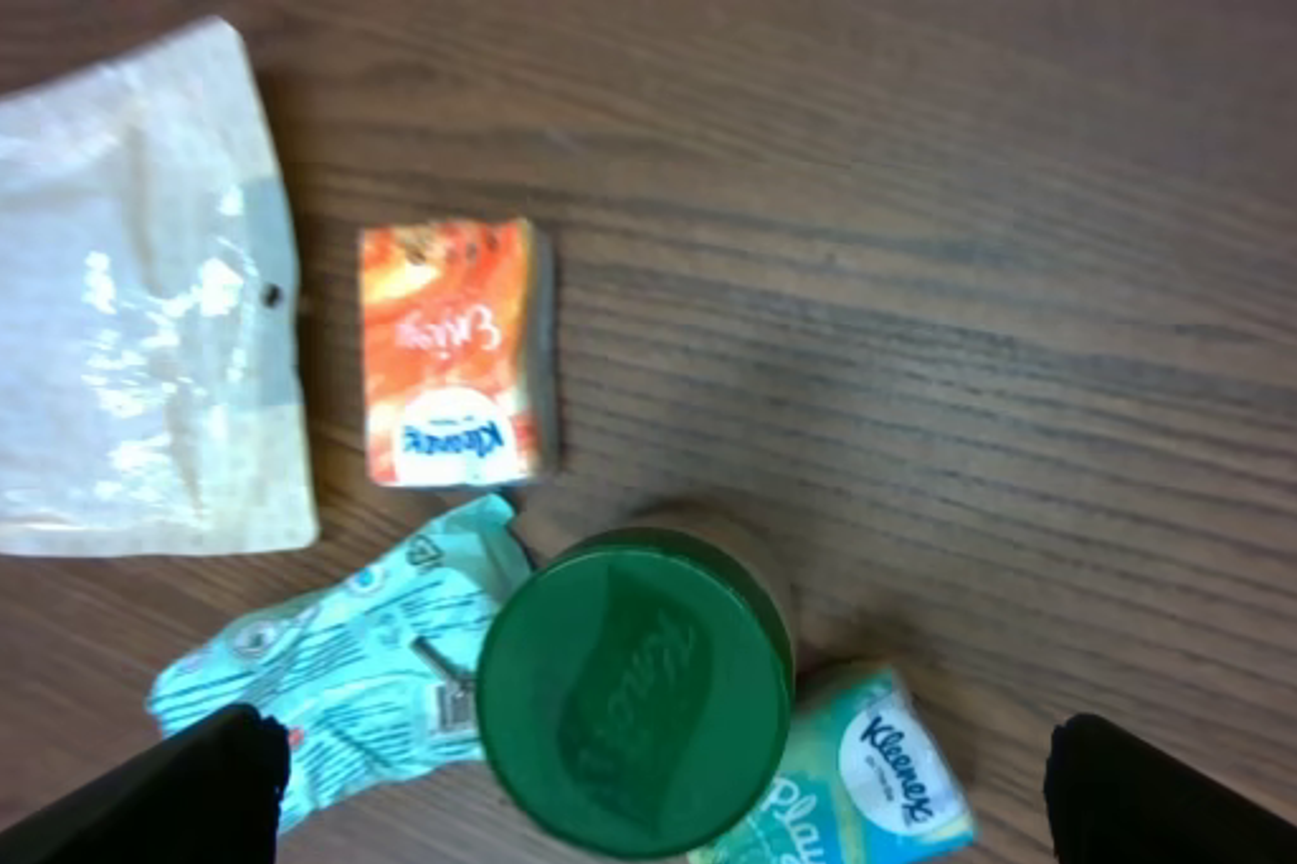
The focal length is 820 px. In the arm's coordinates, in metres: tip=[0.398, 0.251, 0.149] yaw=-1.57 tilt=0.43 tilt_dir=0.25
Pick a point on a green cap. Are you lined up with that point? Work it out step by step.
Green cap: at (634, 675)
Going straight down, the gripper lands at: (722, 625)
Gap right in the picture: about -0.017 m
Gap up in the picture: about -0.011 m
Picture right, in the arm's axes = (cos(yaw), sin(yaw)) = (cos(-1.57), sin(-1.57)) = (0.001, -1.000)
Picture up, in the arm's axes = (-sin(yaw), cos(yaw)) = (1.000, 0.001)
Move = gap right * picture right + gap up * picture up = -0.017 * (0.001, -1.000) + (-0.011) * (1.000, 0.001) = (-0.011, 0.017) m
New position = tip + move = (0.398, 0.251) + (-0.011, 0.017) = (0.387, 0.268) m
Length of the move = sqrt((-0.011)^2 + 0.017^2) = 0.02025 m
Lined up (within 0.02 m)? 0.02025 >= 0.02, so no
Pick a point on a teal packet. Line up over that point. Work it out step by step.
Teal packet: at (348, 660)
Going straight down, the gripper lands at: (722, 625)
Gap right in the picture: about -0.112 m
Gap up in the picture: about -0.028 m
Picture right, in the arm's axes = (cos(yaw), sin(yaw)) = (cos(-1.57), sin(-1.57)) = (0.001, -1.000)
Picture up, in the arm's axes = (-sin(yaw), cos(yaw)) = (1.000, 0.001)
Move = gap right * picture right + gap up * picture up = -0.112 * (0.001, -1.000) + (-0.028) * (1.000, 0.001) = (-0.028, 0.112) m
New position = tip + move = (0.398, 0.251) + (-0.028, 0.112) = (0.370, 0.363) m
Length of the move = sqrt((-0.028)^2 + 0.112^2) = 0.115 m
Lined up already (within 0.02 m)? 0.115 >= 0.02, so no
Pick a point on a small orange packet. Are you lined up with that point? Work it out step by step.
Small orange packet: at (454, 274)
Going straight down, the gripper lands at: (722, 625)
Gap right in the picture: about -0.080 m
Gap up in the picture: about 0.083 m
Picture right, in the arm's axes = (cos(yaw), sin(yaw)) = (cos(-1.57), sin(-1.57)) = (0.001, -1.000)
Picture up, in the arm's axes = (-sin(yaw), cos(yaw)) = (1.000, 0.001)
Move = gap right * picture right + gap up * picture up = -0.080 * (0.001, -1.000) + 0.083 * (1.000, 0.001) = (0.083, 0.080) m
New position = tip + move = (0.398, 0.251) + (0.083, 0.080) = (0.481, 0.331) m
Length of the move = sqrt(0.083^2 + 0.080^2) = 0.115 m
Lined up (within 0.02 m)? 0.115 >= 0.02, so no
